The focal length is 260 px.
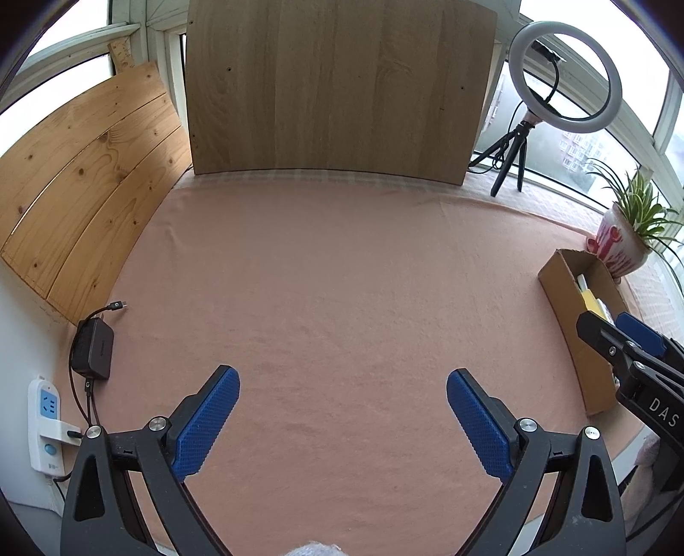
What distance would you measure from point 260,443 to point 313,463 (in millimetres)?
54

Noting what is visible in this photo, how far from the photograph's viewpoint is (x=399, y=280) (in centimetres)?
33.9

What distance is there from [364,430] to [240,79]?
55.9 cm

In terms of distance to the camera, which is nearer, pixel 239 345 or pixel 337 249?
pixel 239 345

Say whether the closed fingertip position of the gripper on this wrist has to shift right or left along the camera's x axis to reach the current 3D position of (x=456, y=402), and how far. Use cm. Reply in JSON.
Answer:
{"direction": "right", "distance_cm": 4.8}

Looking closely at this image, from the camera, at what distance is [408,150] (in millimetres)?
452

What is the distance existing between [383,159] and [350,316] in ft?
1.12

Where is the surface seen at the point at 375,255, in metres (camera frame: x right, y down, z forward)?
(0.047, -0.046, 0.360)

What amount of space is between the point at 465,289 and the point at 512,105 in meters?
0.49

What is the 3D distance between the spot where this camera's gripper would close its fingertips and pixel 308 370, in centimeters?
14.3

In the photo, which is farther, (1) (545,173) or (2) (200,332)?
(1) (545,173)

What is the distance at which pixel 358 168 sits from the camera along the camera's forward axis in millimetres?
488

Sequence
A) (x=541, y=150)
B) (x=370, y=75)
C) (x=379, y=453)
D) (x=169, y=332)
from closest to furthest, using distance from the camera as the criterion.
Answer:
1. (x=379, y=453)
2. (x=169, y=332)
3. (x=370, y=75)
4. (x=541, y=150)

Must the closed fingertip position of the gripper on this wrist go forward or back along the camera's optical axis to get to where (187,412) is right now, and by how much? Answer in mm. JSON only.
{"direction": "back", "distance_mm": 61}

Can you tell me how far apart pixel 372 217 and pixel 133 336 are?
0.39 m

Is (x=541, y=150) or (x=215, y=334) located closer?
(x=215, y=334)

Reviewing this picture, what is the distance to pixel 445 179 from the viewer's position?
484 mm

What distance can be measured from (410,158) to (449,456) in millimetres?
497

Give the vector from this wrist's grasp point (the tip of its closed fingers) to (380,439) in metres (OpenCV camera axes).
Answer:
(0.037, 0.111, 0.093)

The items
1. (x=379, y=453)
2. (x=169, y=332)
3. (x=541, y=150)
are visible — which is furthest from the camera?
(x=541, y=150)

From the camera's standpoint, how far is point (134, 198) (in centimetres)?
31.8

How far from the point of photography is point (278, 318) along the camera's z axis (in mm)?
292

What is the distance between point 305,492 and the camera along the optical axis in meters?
0.19

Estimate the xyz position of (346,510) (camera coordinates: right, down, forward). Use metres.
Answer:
(0.003, 0.204, 0.178)

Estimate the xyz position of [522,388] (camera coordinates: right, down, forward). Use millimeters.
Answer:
(228, 127, 259)

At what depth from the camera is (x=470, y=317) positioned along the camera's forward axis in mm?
315

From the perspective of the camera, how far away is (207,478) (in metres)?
0.18
